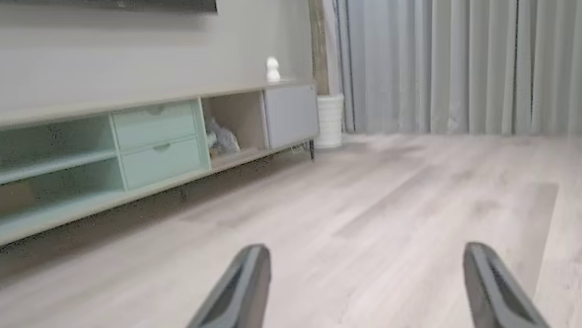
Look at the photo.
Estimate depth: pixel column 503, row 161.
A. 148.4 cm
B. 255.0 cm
B.
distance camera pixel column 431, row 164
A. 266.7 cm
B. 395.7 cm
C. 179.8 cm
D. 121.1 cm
A.
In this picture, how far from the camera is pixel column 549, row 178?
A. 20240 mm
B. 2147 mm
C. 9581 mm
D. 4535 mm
B.
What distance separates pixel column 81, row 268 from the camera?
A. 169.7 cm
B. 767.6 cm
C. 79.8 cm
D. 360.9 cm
A.
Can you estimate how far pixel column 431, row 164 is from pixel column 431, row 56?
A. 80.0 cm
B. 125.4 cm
B.
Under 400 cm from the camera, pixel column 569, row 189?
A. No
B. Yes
B.
